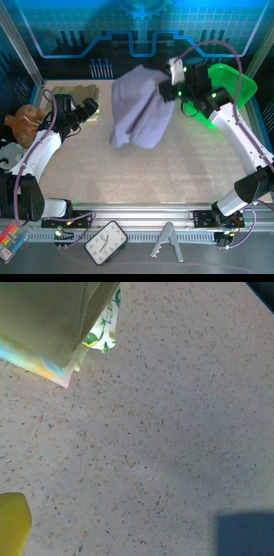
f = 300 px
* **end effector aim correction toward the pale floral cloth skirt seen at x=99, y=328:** 2.5 in left and 0.6 in up.
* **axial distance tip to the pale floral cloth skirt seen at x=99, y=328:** 6.7 in.
